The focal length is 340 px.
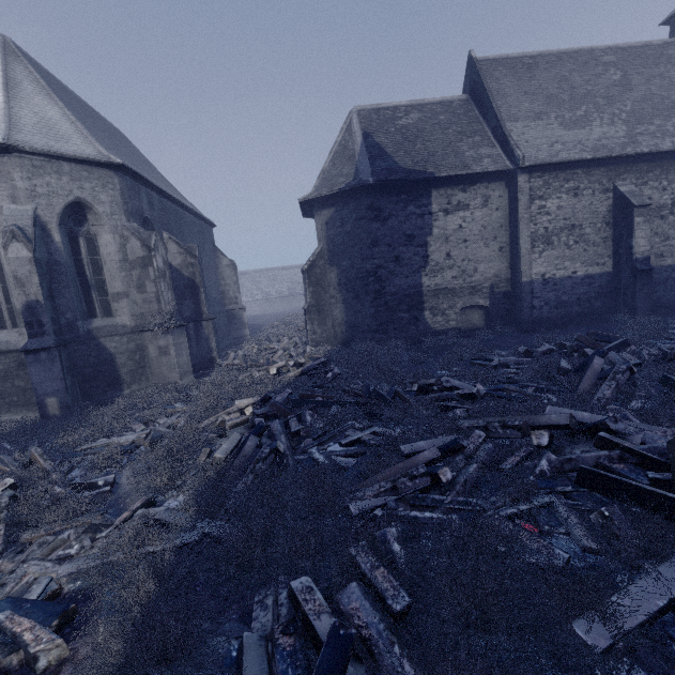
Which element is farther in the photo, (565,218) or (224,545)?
(565,218)

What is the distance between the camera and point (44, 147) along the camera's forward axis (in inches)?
382

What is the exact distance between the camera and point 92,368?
10482mm

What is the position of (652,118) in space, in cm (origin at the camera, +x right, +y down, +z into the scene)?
(1383, -965, 1511)

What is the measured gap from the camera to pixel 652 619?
2.58 m

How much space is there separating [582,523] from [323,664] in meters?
2.90

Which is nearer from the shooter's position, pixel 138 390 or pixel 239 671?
pixel 239 671

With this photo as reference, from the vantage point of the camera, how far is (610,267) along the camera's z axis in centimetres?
1491

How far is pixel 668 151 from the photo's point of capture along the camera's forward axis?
1399 cm

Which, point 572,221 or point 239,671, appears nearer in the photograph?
point 239,671

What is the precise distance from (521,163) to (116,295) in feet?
52.1

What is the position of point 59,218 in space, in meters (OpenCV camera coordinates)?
(-8.04, -3.43, 9.87)

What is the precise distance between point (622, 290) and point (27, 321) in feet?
68.8

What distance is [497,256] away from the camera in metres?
15.3

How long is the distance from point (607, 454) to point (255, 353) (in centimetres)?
1348

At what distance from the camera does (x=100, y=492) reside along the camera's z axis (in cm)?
541

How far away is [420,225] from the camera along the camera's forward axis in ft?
48.8

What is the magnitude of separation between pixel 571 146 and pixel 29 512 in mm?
19966

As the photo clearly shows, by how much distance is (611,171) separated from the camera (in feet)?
47.1

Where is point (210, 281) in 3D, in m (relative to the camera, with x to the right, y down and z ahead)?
(-7.18, -3.14, 19.27)

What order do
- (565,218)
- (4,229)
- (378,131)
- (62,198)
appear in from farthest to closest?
(378,131) → (565,218) → (62,198) → (4,229)

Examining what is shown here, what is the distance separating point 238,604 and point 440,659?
1.96m

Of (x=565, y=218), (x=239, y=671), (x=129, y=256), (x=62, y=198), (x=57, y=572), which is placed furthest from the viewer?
(x=565, y=218)
